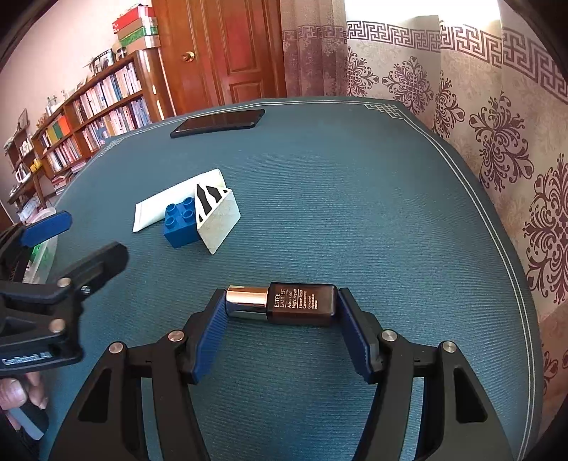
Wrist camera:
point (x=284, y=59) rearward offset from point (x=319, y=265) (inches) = 19.4
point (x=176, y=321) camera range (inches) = 4.9
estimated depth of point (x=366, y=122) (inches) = 11.4
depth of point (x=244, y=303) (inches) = 4.3
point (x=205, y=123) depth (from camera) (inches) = 12.9
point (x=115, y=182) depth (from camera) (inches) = 10.4
